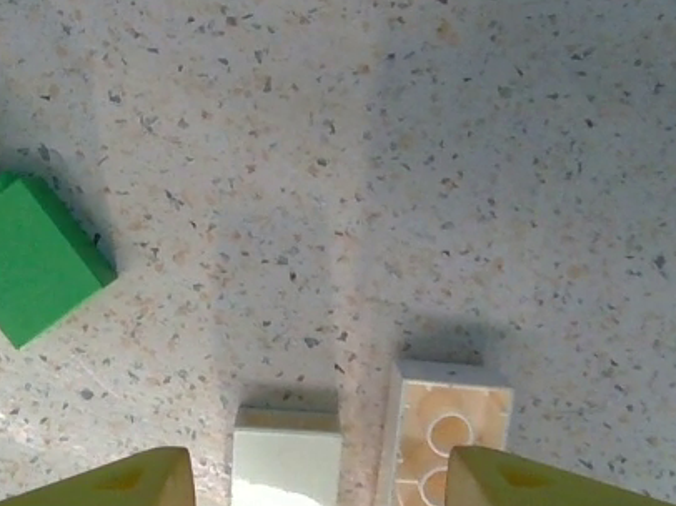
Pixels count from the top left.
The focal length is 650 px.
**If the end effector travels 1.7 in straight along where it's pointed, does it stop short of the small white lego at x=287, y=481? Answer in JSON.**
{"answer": true}

